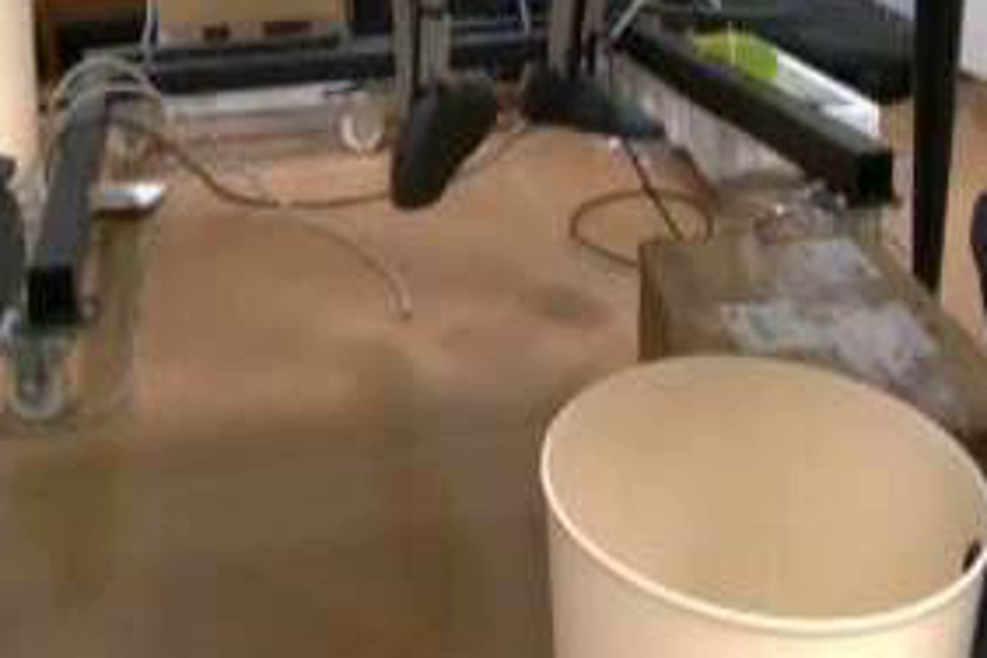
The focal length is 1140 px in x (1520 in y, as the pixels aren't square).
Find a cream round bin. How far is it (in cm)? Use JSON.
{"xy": [771, 537], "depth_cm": 68.2}
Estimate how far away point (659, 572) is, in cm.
70.0
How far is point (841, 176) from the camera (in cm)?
136.6
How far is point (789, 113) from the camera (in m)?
1.479
